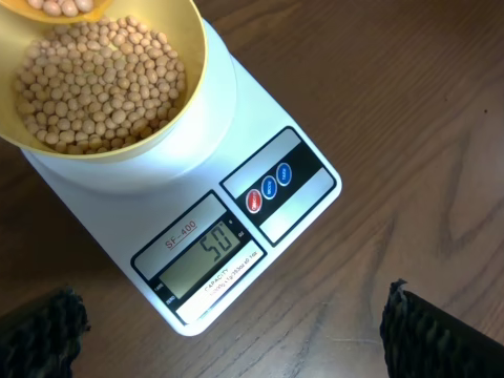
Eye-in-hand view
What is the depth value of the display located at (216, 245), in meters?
Approximately 0.217 meters
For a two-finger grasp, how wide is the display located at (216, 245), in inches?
Approximately 0.7 inches
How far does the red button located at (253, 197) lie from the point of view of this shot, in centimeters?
Approximately 22.8 centimeters
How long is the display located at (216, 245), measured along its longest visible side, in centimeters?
Approximately 5.1 centimeters
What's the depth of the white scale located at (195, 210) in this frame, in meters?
Approximately 0.217 meters
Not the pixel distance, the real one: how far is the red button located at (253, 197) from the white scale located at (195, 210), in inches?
Approximately 1.6 inches
